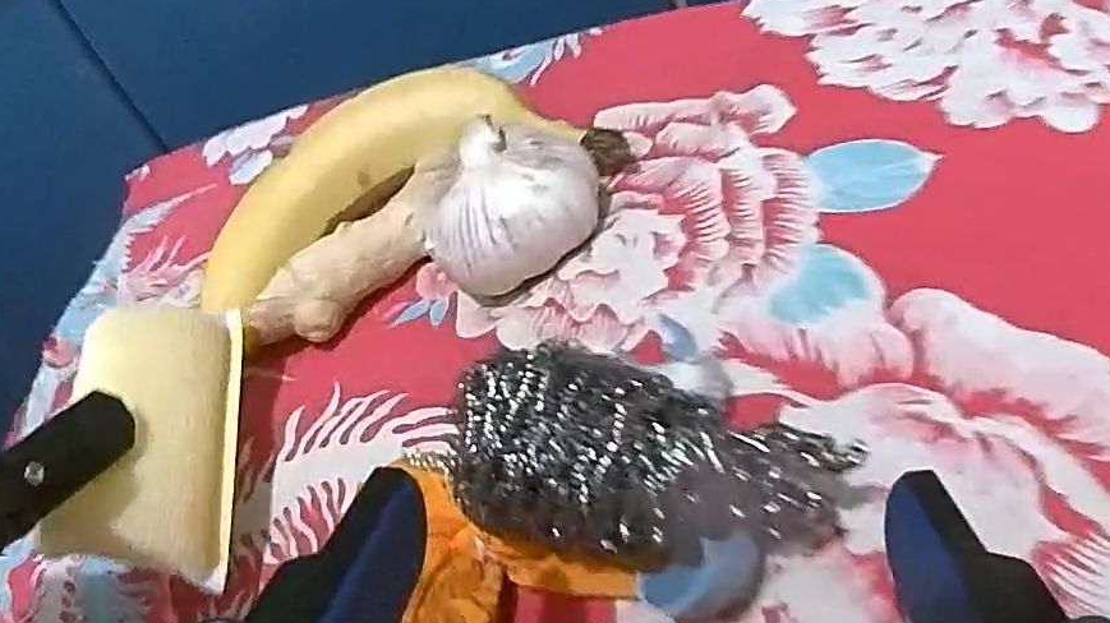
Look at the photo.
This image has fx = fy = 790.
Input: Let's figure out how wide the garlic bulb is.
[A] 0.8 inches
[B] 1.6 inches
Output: [B] 1.6 inches
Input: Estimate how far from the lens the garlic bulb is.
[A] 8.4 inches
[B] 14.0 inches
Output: [A] 8.4 inches
